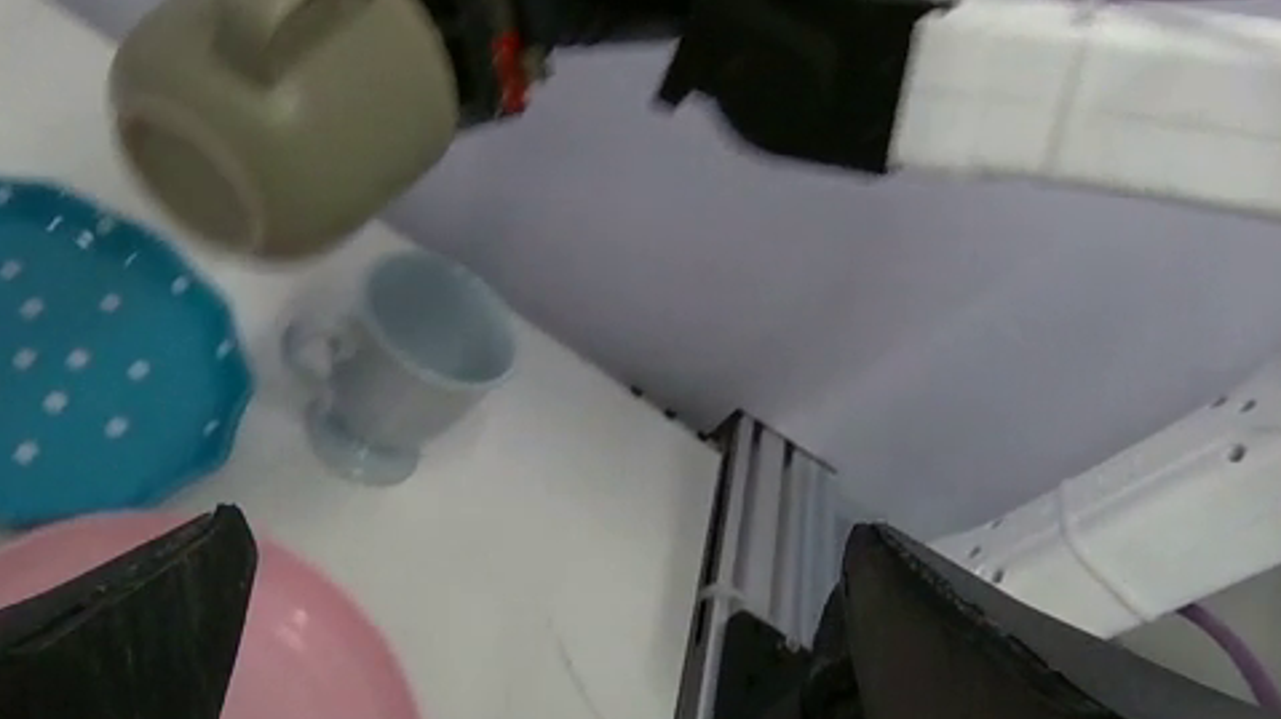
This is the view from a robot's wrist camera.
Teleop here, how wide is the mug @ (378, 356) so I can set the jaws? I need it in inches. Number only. 3.0
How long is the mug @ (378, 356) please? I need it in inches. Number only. 4.6
